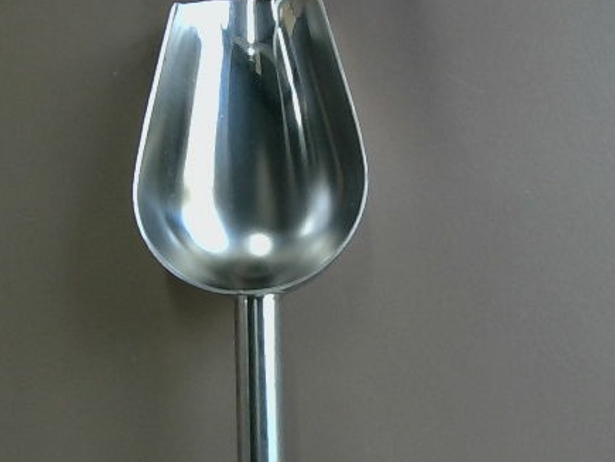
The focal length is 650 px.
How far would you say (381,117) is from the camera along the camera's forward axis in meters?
0.308

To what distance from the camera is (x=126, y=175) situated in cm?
31.5

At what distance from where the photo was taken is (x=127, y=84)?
12.50 inches

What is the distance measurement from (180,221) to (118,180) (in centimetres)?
5.6

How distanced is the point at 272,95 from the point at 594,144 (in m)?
0.152

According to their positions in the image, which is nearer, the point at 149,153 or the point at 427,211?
the point at 149,153

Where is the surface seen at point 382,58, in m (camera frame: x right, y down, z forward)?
(0.036, -0.083, 0.309)

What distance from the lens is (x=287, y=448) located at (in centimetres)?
30.2

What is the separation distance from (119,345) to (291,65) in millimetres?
152

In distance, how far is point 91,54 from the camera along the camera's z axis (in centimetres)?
32.0

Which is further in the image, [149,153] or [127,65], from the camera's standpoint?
[127,65]

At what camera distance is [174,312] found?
0.309 m

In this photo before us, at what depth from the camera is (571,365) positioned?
0.294m

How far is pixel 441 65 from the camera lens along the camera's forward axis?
0.307 meters

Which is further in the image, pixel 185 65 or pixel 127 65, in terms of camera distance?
pixel 127 65

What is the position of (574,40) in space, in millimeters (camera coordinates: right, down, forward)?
(127, -91, 303)

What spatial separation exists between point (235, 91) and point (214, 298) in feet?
0.317

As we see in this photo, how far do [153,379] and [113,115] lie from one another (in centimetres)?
12.7

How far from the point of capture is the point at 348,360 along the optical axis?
302mm

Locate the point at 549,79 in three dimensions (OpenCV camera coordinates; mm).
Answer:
(114, -72, 303)

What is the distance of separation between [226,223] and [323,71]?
0.080m
